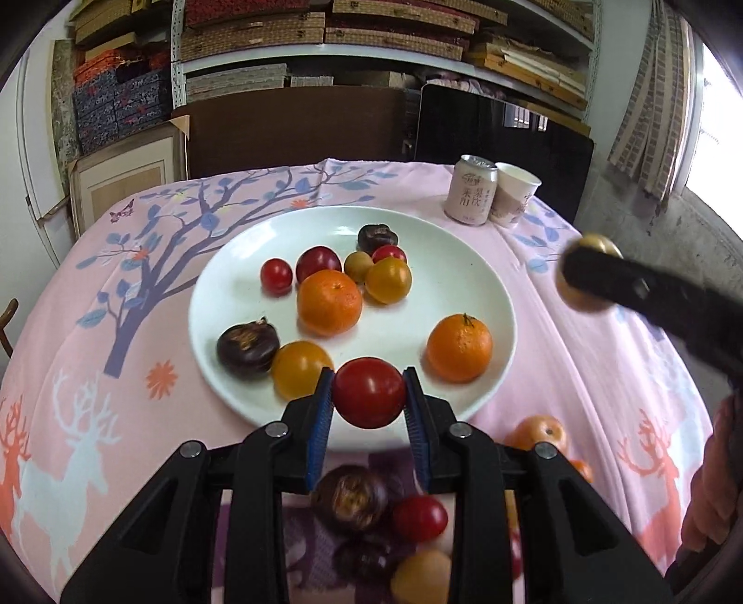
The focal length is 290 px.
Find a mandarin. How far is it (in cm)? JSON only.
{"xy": [459, 347], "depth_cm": 17.1}
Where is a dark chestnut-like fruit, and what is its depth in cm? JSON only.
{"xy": [248, 349], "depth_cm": 16.0}
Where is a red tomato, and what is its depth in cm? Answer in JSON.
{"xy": [368, 393], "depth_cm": 10.1}
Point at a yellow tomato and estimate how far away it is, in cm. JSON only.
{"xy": [301, 369], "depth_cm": 15.0}
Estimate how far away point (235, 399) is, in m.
0.14
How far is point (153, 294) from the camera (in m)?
0.23
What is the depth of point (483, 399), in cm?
14.8
